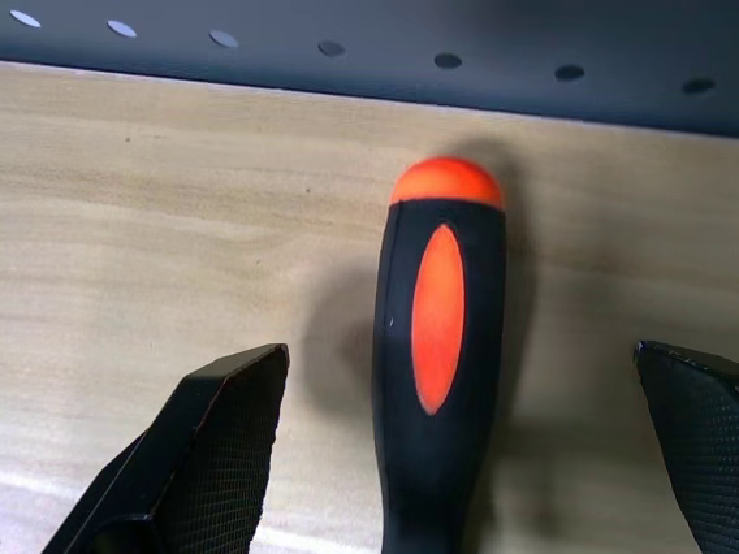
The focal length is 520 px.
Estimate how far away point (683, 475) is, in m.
0.086
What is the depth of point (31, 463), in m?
0.121
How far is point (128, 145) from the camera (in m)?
0.131
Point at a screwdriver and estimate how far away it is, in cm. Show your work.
Position in the image: (436, 377)
Endpoints: (372, 387), (496, 396)
Size in pixels = sqrt((496 - 372)^2 + (396 - 387)^2) = 124 px
Actual size ≈ 2.4 cm
Depth = focal length * actual size / size in pixels = 520 * 2.4 / 124 = 10.1 cm
